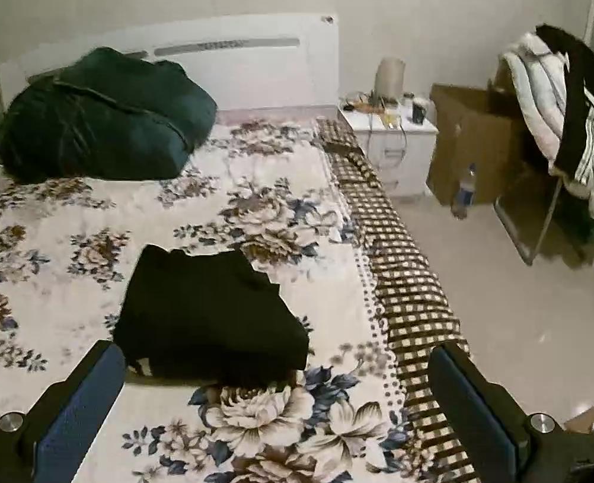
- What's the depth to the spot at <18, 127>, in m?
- about 1.02 m
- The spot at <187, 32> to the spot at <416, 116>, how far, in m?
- about 1.14 m
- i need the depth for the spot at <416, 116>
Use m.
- about 1.60 m
